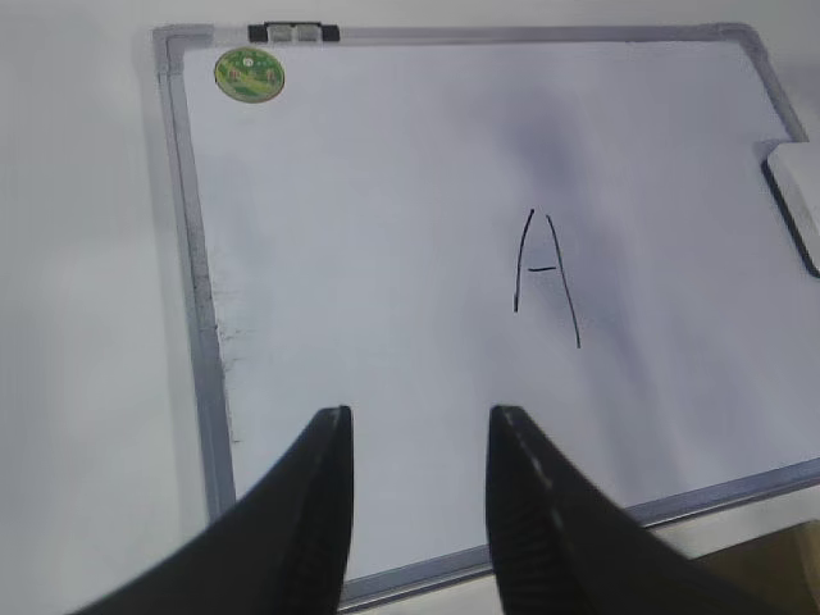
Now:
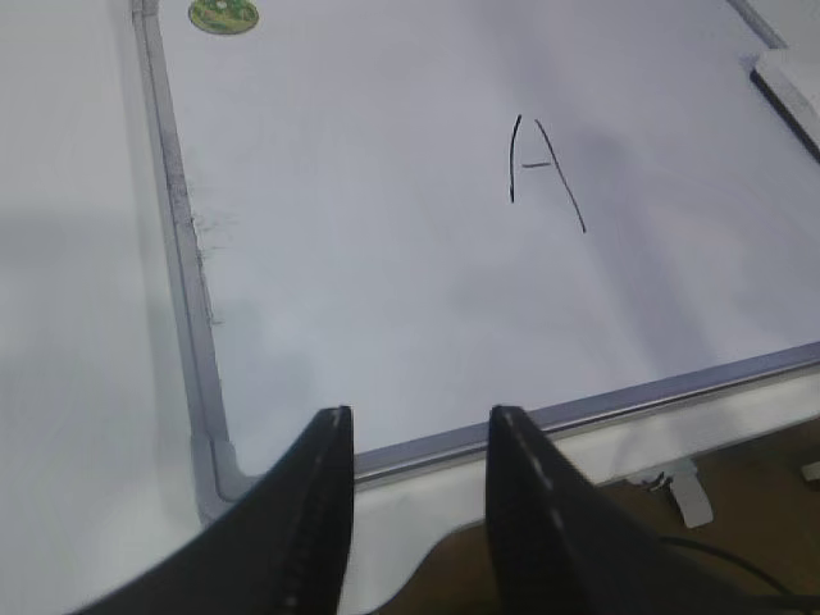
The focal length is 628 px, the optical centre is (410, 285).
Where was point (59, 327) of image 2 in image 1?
[93, 444]
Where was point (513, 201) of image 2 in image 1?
[516, 310]
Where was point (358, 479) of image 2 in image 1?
[356, 605]
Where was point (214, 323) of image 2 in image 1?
[234, 441]
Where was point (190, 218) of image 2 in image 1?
[214, 325]
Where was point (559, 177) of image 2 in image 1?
[562, 284]
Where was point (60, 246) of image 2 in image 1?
[91, 355]
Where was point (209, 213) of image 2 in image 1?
[231, 319]
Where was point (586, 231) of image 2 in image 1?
[580, 347]
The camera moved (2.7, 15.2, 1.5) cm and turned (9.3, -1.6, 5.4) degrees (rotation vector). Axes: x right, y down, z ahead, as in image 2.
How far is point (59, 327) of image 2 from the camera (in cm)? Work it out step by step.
In image 1: (93, 444)
Lens distortion: small
Without the rotation = (93, 444) rotated by (-9.3, 1.6, -5.4) degrees = (118, 586)
Shift in y = 586 - 327 = 259 px
Pixels from centre = 586 - 285 = 301 px
Depth = (focal length * move down - pixels from centre * move ahead) / shift = (628 * 15.2 - 301 * 1.5) / 259 = (9545.6 - 451.5) / 259 = 9094.1 / 259 = 35.1 cm
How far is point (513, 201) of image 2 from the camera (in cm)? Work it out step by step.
In image 1: (516, 310)
Lens distortion: small
Without the rotation = (516, 310) rotated by (-9.3, 1.6, -5.4) degrees = (543, 403)
Shift in y = 403 - 201 = 202 px
Pixels from centre = 403 - 285 = 118 px
Depth = (focal length * move down - pixels from centre * move ahead) / shift = (628 * 15.2 - 118 * 1.5) / 202 = (9545.6 - 177) / 202 = 9368.6 / 202 = 46.4 cm
